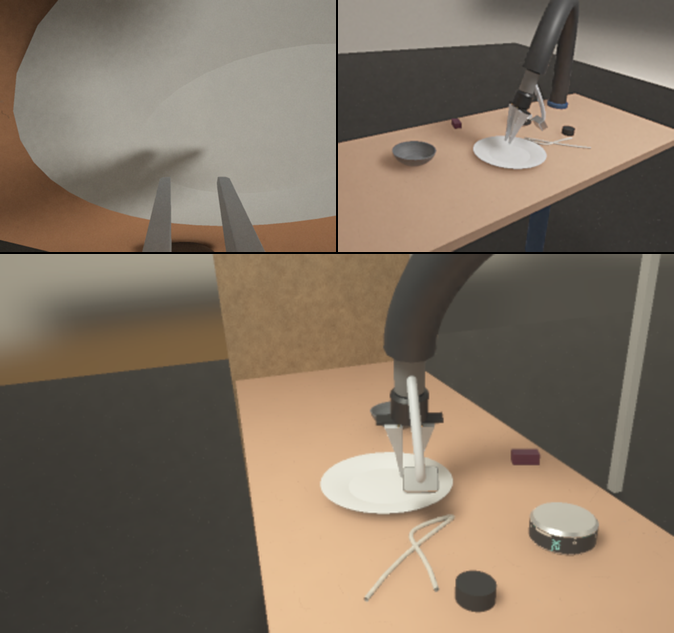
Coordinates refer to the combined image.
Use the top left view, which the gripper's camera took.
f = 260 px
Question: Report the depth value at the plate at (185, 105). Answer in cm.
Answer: 10 cm

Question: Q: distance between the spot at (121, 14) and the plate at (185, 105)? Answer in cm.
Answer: 5 cm

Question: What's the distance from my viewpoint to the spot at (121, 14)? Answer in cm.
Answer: 6 cm

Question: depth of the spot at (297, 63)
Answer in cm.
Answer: 8 cm

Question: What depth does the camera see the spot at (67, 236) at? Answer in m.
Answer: 0.31 m

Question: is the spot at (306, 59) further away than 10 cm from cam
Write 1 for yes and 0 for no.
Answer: 0

